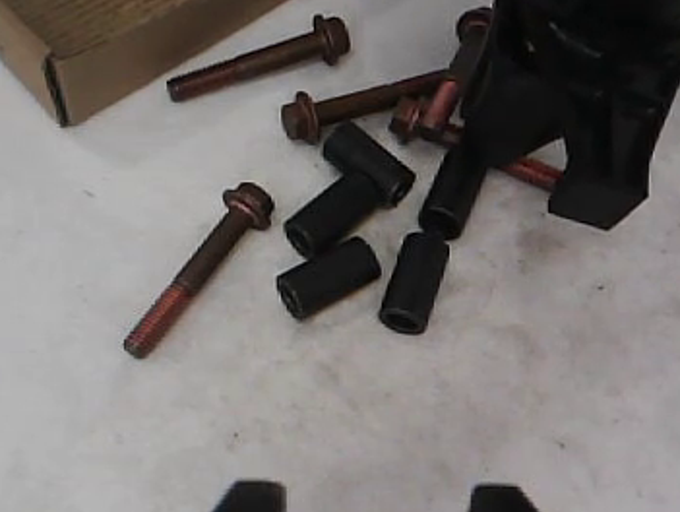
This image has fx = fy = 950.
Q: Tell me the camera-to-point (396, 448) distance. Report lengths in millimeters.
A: Roughly 320 millimeters.
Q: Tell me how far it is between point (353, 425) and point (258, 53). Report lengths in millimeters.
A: It's about 151 millimeters.
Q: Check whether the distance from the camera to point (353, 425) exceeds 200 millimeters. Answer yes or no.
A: Yes.
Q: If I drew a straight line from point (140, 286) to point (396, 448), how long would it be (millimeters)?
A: Close to 106 millimeters.
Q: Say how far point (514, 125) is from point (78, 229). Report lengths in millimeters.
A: I get 157 millimeters.
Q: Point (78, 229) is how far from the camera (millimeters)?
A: Close to 345 millimeters.
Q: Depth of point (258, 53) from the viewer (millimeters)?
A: Around 377 millimeters.
